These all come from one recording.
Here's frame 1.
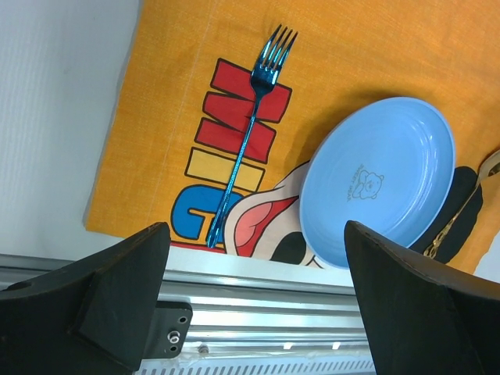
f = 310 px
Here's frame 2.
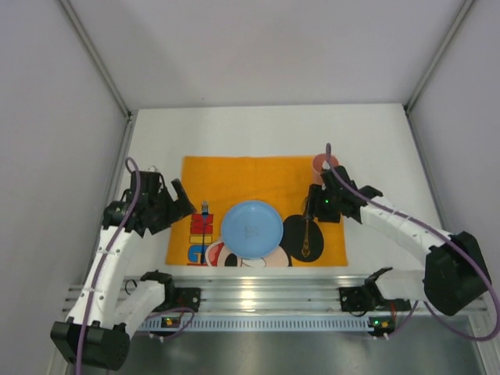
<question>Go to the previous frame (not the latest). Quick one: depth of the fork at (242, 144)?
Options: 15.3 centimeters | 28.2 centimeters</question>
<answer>28.2 centimeters</answer>
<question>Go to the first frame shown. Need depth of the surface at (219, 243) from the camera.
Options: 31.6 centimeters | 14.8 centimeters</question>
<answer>31.6 centimeters</answer>
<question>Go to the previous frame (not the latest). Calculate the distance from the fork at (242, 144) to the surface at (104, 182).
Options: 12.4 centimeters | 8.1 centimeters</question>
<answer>12.4 centimeters</answer>
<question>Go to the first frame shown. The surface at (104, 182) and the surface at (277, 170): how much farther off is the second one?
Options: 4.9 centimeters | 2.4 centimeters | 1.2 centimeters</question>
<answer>4.9 centimeters</answer>
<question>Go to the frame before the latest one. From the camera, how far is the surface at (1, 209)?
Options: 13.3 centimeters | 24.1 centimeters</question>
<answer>24.1 centimeters</answer>
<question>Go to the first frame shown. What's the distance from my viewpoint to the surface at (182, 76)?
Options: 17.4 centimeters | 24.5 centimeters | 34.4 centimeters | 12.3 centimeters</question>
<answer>24.5 centimeters</answer>
